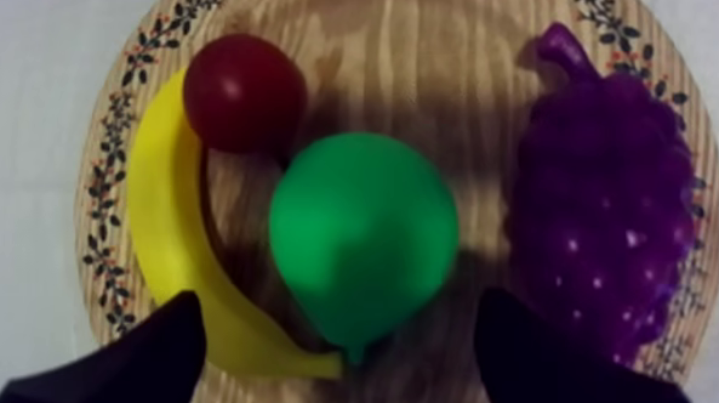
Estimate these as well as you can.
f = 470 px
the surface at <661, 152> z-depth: 127 millimetres
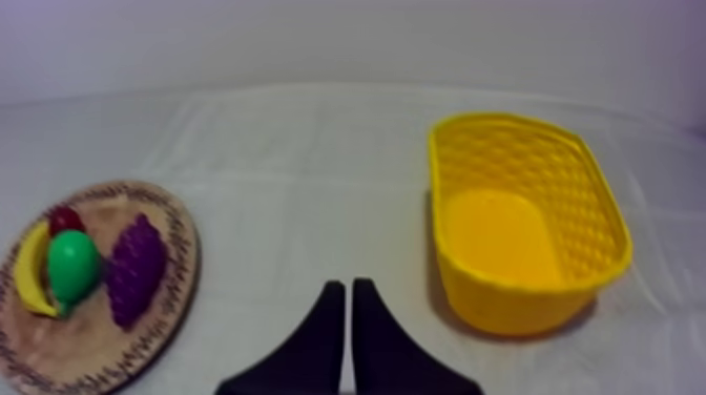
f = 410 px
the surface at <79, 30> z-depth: 580 millimetres
